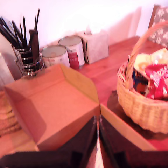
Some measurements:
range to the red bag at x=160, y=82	38.9 centimetres
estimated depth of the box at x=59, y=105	46.4 centimetres
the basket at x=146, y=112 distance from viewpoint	37.5 centimetres
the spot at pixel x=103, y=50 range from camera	73.0 centimetres
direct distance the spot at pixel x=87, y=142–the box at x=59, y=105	38.6 centimetres
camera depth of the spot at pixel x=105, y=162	10.0 centimetres
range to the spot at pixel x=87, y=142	8.7 centimetres
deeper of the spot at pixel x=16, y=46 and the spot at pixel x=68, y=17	the spot at pixel x=68, y=17
